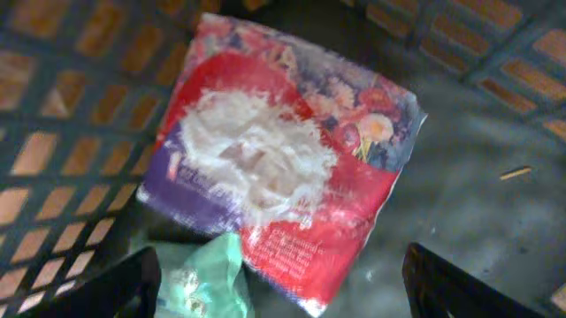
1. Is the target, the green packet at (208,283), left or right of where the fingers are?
left
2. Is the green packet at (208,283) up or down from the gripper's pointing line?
down
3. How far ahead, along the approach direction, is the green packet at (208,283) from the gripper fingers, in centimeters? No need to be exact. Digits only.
4
